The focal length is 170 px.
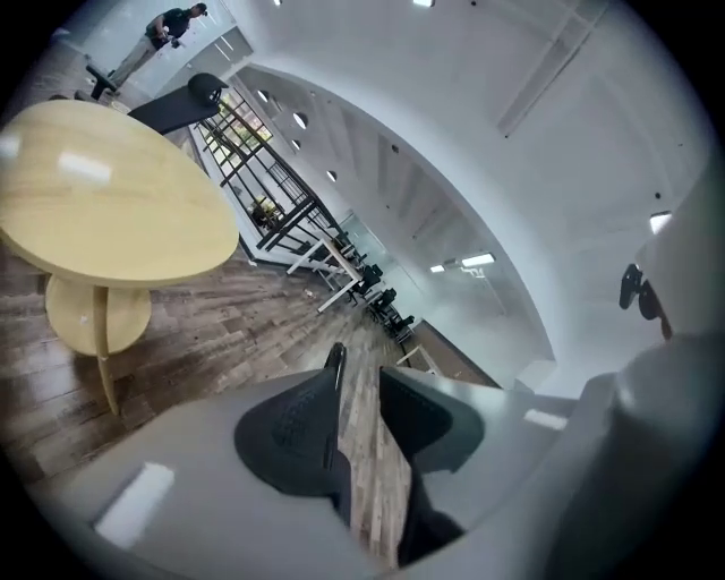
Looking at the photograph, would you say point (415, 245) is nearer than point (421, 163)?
No

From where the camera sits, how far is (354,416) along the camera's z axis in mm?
1314

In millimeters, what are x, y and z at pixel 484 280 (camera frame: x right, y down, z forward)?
(2831, -123, 3321)

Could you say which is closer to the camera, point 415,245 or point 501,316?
point 501,316

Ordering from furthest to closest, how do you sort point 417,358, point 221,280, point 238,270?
point 417,358 > point 238,270 > point 221,280

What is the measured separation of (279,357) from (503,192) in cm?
275.4

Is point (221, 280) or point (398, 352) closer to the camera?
point (221, 280)

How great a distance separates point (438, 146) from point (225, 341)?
2602mm

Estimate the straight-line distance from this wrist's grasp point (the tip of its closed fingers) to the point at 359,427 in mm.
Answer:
1652

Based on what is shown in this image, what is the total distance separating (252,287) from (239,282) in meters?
0.132

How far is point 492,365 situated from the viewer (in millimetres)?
2490

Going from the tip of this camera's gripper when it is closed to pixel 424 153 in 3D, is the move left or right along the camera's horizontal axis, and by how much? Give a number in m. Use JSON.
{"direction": "right", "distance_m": 0.692}

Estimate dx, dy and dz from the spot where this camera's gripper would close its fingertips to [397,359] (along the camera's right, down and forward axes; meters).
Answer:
(1.012, 1.892, 4.100)

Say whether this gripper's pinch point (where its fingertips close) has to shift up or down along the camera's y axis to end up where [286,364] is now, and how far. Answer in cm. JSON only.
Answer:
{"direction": "down", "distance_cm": 53.7}

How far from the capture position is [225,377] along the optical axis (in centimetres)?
69.7

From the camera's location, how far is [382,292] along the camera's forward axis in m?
5.391

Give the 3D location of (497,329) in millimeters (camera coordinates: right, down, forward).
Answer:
(3083, 958, 3090)

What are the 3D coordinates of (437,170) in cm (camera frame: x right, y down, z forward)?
(82.1, -119.2, 146.8)

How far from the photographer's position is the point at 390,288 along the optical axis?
5.363 metres

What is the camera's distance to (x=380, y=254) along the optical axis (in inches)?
212.39

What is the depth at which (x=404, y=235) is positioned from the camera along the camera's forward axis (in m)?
5.321

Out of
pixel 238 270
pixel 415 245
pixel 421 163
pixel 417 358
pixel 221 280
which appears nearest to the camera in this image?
pixel 221 280

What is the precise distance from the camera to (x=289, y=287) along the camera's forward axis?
2096mm

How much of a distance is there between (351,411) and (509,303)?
4233 mm

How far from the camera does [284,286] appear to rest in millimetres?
2003

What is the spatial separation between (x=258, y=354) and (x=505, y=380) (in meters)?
3.387

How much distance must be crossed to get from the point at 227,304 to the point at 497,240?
2.466m
